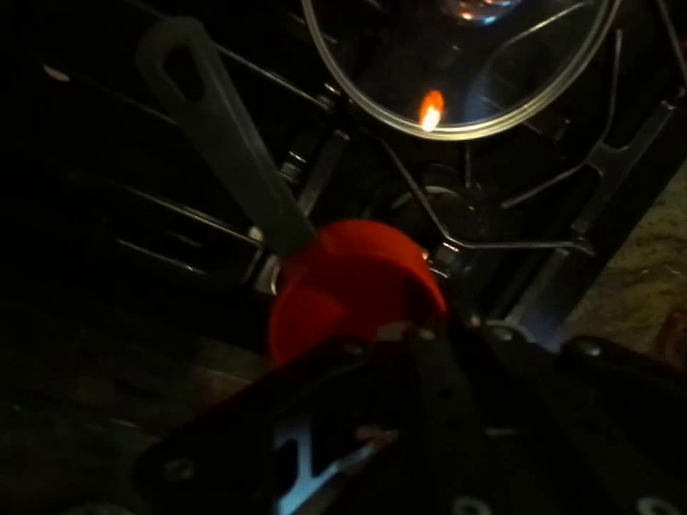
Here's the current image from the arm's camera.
Taking 40 centimetres as the threshold, is point (438, 46) beyond it from the camera? (yes/no) no
What's the camera's distance to the cup at (360, 278)? Use centimetres. Round it. Write numbers in words. fifteen centimetres
Give me the direct distance from point (335, 174) to the cup at (360, 278). Use centimetres. Round it. Write numbers in words. twenty-three centimetres
Relative to the camera, is point (184, 41) farther off than point (355, 232)? (yes/no) no
How far back from the lens is point (495, 23)? Use centimetres. Round it. Write numbers in words. thirty-three centimetres
